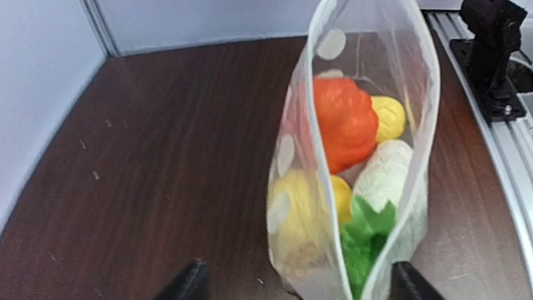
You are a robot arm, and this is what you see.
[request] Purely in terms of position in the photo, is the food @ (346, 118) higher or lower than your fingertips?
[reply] The food @ (346, 118) is higher in the photo.
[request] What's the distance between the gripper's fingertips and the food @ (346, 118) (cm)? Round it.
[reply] I'd put it at 17 cm.
